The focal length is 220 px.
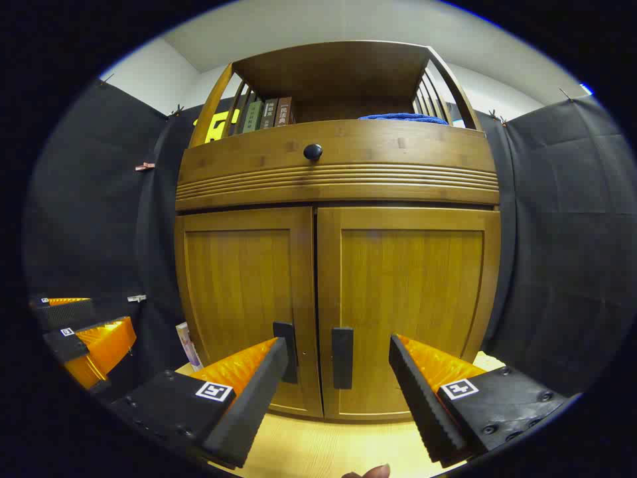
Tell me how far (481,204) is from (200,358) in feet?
2.00

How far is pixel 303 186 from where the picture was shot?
280 millimetres

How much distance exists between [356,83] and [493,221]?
67.2cm

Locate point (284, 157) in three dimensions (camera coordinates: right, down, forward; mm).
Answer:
(-51, -133, 285)

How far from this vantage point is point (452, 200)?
24.3cm

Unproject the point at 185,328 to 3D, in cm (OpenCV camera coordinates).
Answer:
(-40.2, 29.4, 48.9)

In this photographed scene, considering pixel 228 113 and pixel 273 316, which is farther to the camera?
pixel 228 113

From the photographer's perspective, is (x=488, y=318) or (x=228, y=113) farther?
(x=228, y=113)

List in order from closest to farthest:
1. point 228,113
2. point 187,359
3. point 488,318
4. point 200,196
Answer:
point 488,318 < point 200,196 < point 228,113 < point 187,359

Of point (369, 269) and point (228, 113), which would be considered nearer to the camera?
point (369, 269)

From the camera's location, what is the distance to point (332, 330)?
25.7 cm

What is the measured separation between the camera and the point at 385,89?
1.826 ft

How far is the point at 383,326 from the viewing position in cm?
26.4

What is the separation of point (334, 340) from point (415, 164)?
29.2 cm

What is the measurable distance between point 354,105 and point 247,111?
0.41 meters

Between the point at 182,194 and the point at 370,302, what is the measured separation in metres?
0.37

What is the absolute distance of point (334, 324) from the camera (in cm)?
27.5

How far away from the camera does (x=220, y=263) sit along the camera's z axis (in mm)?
311

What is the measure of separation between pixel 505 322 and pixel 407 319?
1.07 metres

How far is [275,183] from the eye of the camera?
11.28 inches

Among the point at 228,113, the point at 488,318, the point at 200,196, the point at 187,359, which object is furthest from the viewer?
the point at 187,359

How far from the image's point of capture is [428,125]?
0.25 m

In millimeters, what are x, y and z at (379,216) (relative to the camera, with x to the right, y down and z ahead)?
(78, -33, 261)
